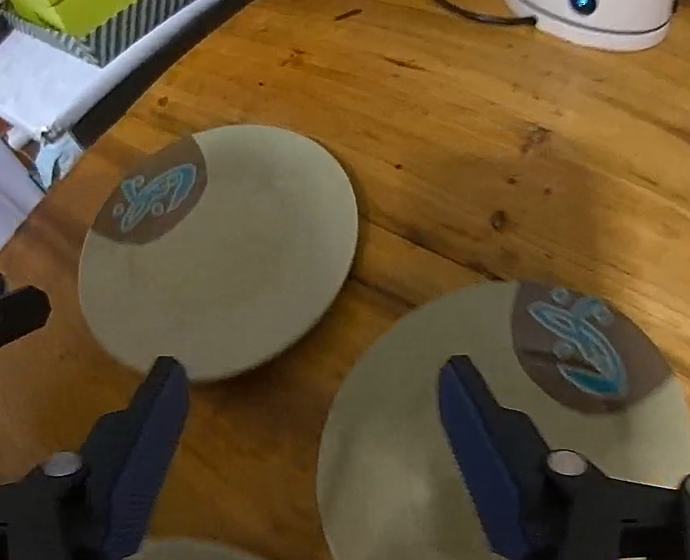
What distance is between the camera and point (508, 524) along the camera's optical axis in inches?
2.92

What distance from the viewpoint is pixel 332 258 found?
22.0 cm

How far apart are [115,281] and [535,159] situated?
23.4 centimetres

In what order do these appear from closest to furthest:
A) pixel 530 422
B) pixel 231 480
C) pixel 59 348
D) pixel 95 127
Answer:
pixel 530 422
pixel 231 480
pixel 59 348
pixel 95 127

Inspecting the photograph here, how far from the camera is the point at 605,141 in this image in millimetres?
250

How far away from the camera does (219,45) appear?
1.140 ft

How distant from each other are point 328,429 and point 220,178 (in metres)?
0.152

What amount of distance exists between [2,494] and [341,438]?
13.1 cm

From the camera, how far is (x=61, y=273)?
0.864 ft

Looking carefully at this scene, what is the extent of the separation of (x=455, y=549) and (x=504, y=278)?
0.121 meters

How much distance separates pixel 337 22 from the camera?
1.111ft

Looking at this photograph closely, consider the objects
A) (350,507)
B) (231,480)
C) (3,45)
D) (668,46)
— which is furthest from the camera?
(3,45)

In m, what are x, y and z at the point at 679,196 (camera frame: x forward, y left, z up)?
(0.226, -0.187, 0.042)

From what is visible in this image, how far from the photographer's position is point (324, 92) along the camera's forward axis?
29.9 cm

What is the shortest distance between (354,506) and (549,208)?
16.9 centimetres

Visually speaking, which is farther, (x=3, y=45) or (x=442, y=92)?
(x=3, y=45)

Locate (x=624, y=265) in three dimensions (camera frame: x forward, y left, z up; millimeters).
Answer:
(214, -137, 5)

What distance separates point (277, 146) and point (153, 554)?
0.694 ft

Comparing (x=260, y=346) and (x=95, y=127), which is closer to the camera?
(x=260, y=346)

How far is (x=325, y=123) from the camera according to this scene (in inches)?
11.25

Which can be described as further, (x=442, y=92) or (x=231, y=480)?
(x=442, y=92)

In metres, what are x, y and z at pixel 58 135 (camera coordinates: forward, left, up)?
(0.358, 0.245, 0.120)

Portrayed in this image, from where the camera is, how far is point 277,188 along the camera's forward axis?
0.825ft
